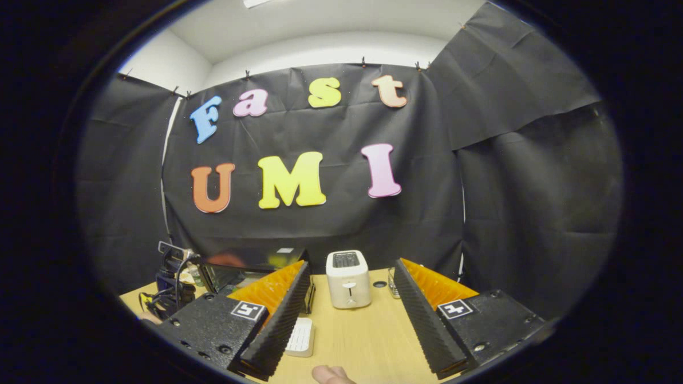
closer to viewer the surface at <285, 115> vs the surface at <340, 321> ... surface at <340, 321>
the surface at <421, 196> depth value (cm) ... 89
dist the surface at <340, 321> to the surface at <285, 115> (cm) ... 109
the surface at <213, 165> camera depth (cm) ... 89
depth reading for the surface at <450, 181> (cm) ... 85
depth at the surface at <205, 193> (cm) ... 87
viewer distance to the surface at <329, 149> (cm) ... 93
